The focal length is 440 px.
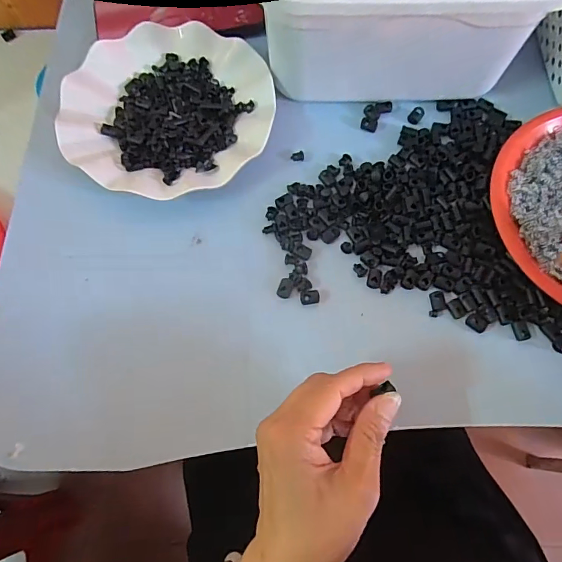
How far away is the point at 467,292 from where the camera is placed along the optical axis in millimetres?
346

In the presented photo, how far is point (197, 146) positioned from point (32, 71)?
27.8 centimetres

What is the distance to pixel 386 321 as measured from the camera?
344mm

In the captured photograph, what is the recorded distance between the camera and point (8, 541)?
0.774m

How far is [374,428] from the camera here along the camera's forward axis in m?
0.260

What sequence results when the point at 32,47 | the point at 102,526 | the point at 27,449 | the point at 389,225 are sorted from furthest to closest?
1. the point at 102,526
2. the point at 32,47
3. the point at 389,225
4. the point at 27,449

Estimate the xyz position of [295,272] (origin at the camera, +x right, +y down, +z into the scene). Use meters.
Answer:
(0.011, -0.007, 0.353)

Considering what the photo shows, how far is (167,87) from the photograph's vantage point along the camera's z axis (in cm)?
40.2

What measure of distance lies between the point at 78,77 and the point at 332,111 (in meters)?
0.231

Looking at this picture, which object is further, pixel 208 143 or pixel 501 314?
pixel 208 143

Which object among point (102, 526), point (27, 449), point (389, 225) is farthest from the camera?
point (102, 526)

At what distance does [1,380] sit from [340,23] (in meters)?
0.359

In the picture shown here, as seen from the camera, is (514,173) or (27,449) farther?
(514,173)

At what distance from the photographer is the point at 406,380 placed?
1.080 feet

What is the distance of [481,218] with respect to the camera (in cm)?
36.0

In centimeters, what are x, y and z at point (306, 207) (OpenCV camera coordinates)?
(2.2, -6.2, 37.1)

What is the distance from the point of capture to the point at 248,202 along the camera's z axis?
370 millimetres

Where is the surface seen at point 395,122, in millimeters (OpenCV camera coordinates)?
(106, -145, 401)

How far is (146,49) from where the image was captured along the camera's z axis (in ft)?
1.327

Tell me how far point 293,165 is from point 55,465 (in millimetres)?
300

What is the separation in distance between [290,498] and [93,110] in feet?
1.157

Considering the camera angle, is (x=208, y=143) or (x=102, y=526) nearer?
(x=208, y=143)

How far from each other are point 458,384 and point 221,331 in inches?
7.20
